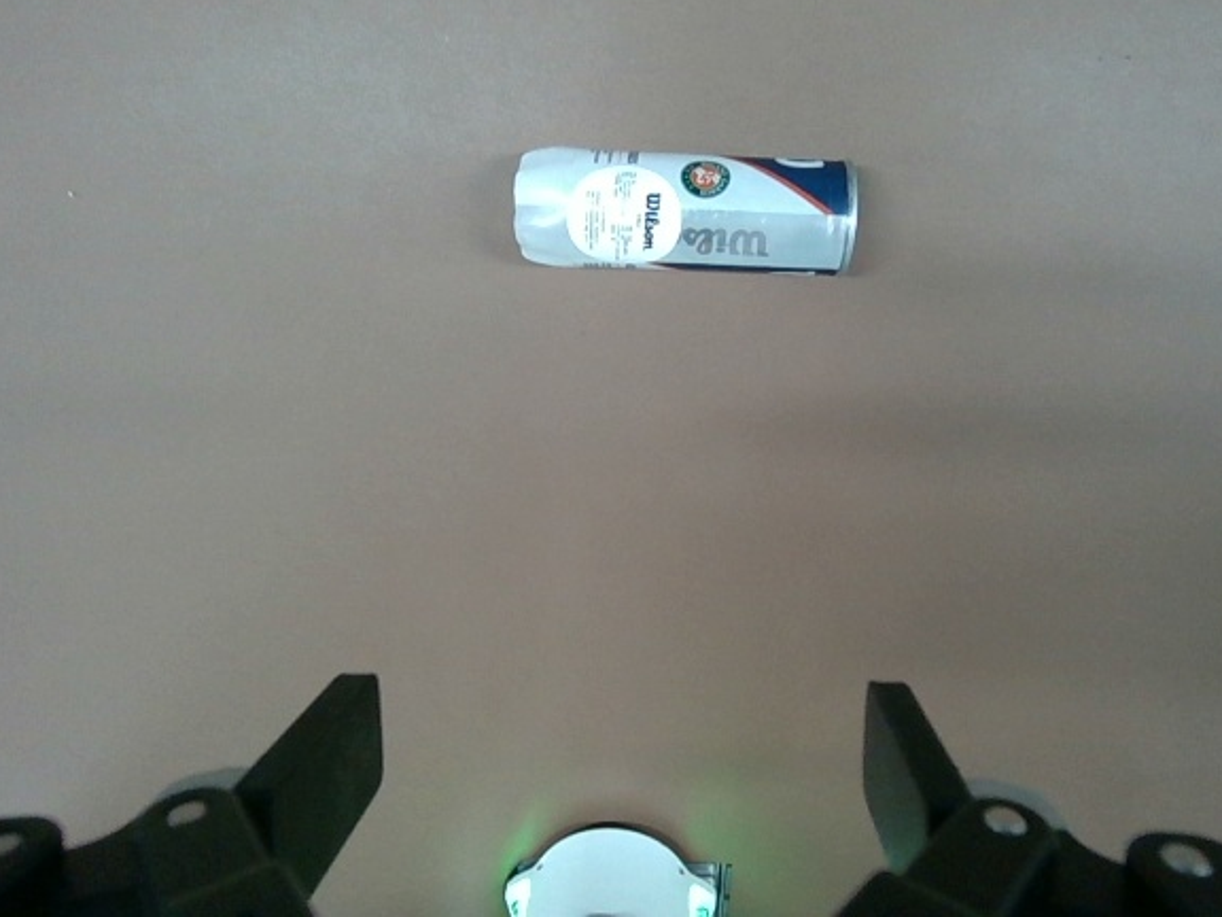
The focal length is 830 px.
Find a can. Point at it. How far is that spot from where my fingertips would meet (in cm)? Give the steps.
Where the fingertips would meet: pixel (625, 727), depth ≈ 16.4 cm
Can: pixel (592, 206), depth ≈ 50.5 cm
Ahead = object depth - fingertip depth = 50.5 - 16.4 = 34.1 cm
Right of the fingertips ≈ -4.1 cm
Down from the fingertips ≈ -19.1 cm
Distance = sqrt(ahead^2 + right^2 + down^2) = sqrt(34.1^2 + (-4.1)^2 + (-19.1)^2) = 39.3 cm
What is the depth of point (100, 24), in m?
0.541
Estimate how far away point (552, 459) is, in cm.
63.1
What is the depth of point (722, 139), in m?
0.564
